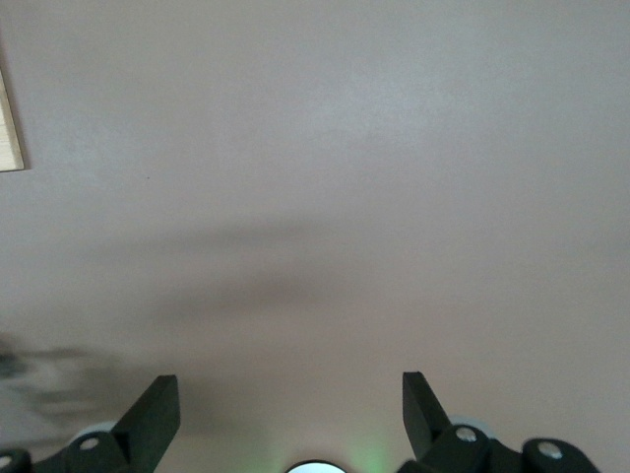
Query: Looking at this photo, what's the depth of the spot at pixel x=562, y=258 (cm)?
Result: 59.9 cm from the camera.
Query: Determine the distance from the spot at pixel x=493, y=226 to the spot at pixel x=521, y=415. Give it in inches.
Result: They're about 13.5 in apart.
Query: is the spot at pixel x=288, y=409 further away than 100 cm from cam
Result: no
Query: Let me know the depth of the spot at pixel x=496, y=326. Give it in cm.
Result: It's about 62.3 cm away.
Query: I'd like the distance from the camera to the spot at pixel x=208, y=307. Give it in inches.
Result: Close to 24.6 in.
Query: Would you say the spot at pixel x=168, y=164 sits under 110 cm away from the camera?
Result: yes
